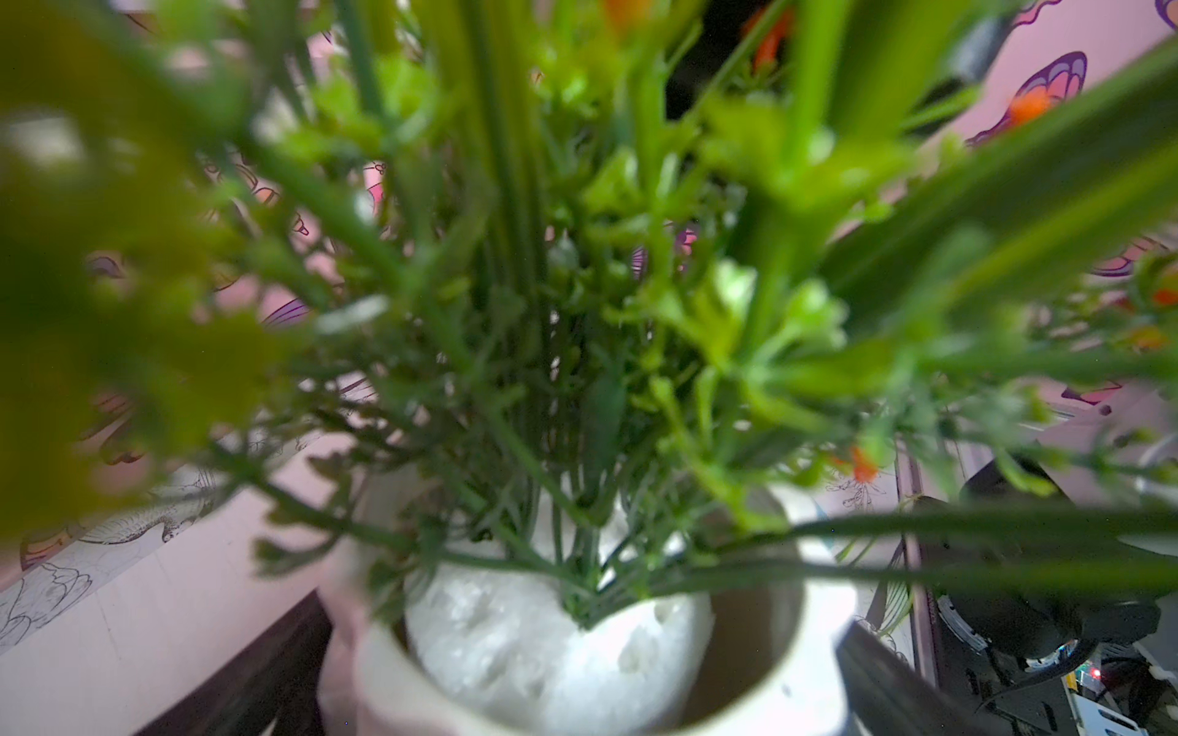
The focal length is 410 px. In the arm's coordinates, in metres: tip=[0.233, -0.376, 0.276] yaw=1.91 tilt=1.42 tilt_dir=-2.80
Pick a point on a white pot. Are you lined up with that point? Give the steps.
White pot: pixel (770, 657)
Spot straight below the gripper: below the picture
Error right in the picture ≈ 0.034 m
Error up in the picture ≈ -0.020 m (measured parallel to the ground, though from here the point appears above the landing spot)
Picture right, in the arm's axes = (cos(yaw), sin(yaw)) = (cos(1.91), sin(1.91)) = (-0.333, 0.943)
Picture up, in the arm's axes = (-sin(yaw), cos(yaw)) = (-0.943, -0.333)
Move = error right * picture right + error up * picture up = 0.034 * (-0.333, 0.943) + (-0.020) * (-0.943, -0.333) = (0.008, 0.039) m
New position = tip + move = (0.233, -0.376) + (0.008, 0.039) = (0.241, -0.337) m
Distance to move = sqrt(0.008^2 + 0.039^2) = 0.040 m
Lined up (within 0.02 m)? 0.040 >= 0.02, so no
